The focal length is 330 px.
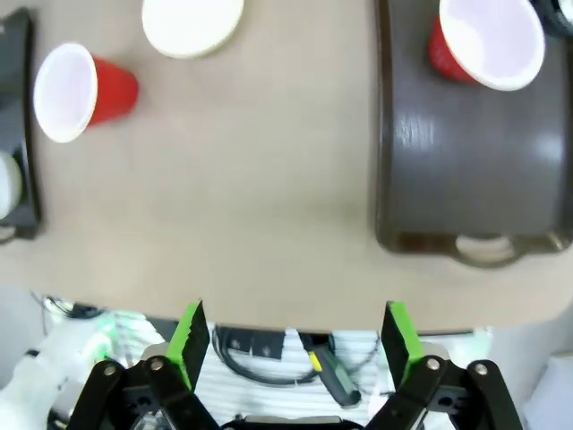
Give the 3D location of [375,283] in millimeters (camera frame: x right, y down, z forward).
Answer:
(105, 76, 388)

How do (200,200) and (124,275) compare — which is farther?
(124,275)

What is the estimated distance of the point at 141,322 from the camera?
637 mm

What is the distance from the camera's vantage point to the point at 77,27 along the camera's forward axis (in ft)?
1.07

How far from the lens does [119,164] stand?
38.1cm

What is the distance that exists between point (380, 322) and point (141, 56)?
45.6 centimetres

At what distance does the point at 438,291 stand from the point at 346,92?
26.7cm

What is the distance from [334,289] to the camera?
1.302 feet

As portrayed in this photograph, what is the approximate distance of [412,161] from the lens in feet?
1.11

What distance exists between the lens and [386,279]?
0.38 m

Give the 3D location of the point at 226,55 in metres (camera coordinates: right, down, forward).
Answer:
(-0.072, -0.186, 0.328)

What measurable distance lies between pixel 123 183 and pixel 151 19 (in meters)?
0.21

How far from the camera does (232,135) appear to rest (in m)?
0.35

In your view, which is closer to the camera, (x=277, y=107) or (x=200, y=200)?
(x=277, y=107)

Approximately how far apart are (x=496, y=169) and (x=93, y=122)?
0.45 metres

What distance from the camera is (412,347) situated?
10.2 centimetres

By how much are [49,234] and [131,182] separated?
20.9 centimetres

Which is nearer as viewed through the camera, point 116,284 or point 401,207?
point 401,207

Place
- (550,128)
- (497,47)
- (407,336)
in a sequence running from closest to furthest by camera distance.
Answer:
(407,336) → (497,47) → (550,128)

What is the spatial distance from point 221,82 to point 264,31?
7.5 centimetres

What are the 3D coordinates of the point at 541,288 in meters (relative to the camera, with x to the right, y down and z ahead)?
(0.359, 0.095, 0.362)

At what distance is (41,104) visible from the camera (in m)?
0.26

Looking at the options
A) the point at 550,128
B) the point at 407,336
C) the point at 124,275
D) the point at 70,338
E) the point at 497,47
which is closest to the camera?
the point at 407,336
